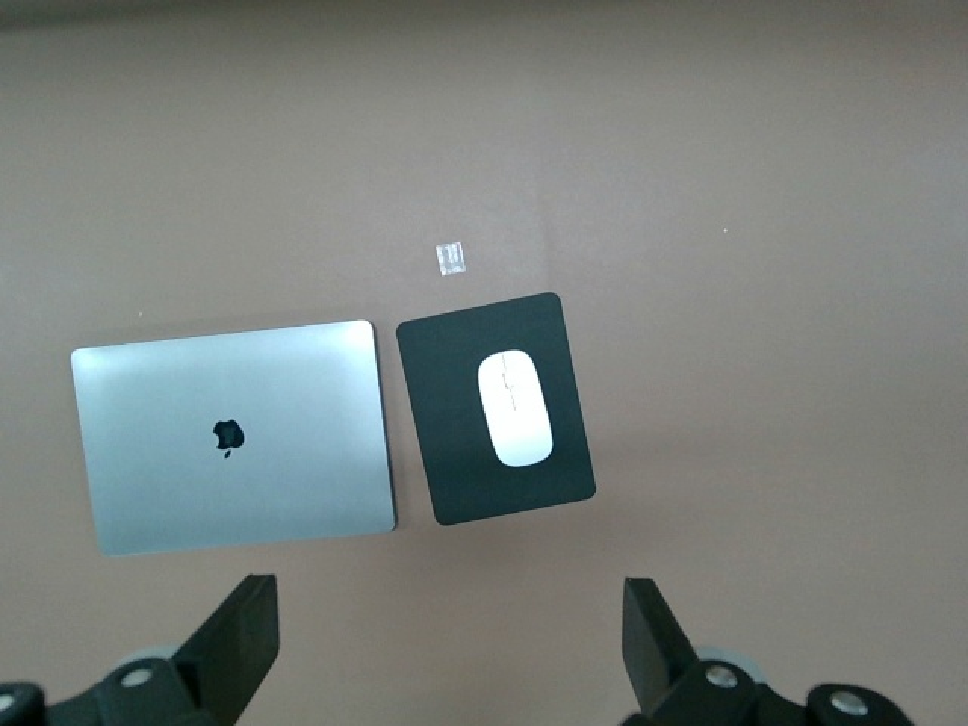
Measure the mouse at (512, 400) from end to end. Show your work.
Actual size: about 11.4 cm
Edges: (501, 353), (529, 465)
Size in pixels = sqrt((529 - 501)^2 + (465 - 353)^2) = 115 px
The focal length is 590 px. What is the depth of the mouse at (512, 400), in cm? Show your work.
Depth = focal length * actual size / size in pixels = 590 * 11.4 / 115 = 58.5 cm
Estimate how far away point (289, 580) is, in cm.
59.8
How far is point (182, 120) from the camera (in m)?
0.567
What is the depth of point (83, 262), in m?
0.580
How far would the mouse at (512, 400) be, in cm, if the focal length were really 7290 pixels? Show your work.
Depth = focal length * actual size / size in pixels = 7290 * 11.4 / 115 = 722.7 cm
